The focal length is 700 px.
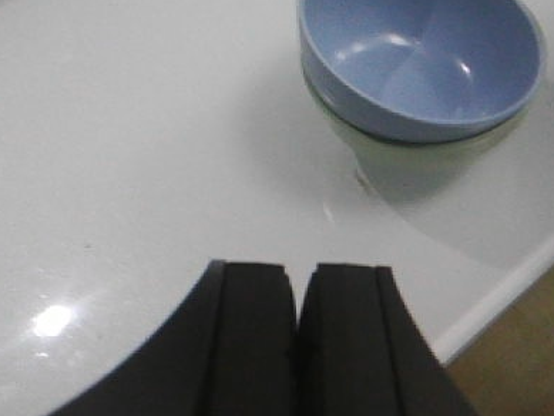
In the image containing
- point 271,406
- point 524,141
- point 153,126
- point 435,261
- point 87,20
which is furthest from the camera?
point 87,20

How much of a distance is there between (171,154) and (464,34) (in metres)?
0.191

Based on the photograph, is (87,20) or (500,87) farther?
(87,20)

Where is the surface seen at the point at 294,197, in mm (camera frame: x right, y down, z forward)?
(10, -6, 402)

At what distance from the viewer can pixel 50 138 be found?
0.444m

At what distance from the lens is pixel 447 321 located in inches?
14.00

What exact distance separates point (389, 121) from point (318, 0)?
0.325 ft

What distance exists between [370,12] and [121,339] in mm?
237

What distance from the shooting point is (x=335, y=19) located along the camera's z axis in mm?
406

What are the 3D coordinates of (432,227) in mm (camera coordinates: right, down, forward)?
(85, 10, 382)

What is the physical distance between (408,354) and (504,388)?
101.3 centimetres

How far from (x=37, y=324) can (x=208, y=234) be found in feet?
0.330

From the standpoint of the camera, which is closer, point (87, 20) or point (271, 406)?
point (271, 406)

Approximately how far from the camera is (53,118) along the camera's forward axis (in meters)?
0.453

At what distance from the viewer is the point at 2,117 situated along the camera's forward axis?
459mm

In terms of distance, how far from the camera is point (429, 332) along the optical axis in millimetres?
354

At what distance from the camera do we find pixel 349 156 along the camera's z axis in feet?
1.351

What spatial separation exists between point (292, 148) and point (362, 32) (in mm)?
84

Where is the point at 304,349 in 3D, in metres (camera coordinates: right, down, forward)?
(0.004, 0.020, 0.102)

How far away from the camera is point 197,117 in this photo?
17.33 inches

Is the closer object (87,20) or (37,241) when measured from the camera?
(37,241)

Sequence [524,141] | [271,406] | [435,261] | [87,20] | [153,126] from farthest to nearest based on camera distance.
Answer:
[87,20], [153,126], [524,141], [435,261], [271,406]

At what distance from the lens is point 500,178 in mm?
391
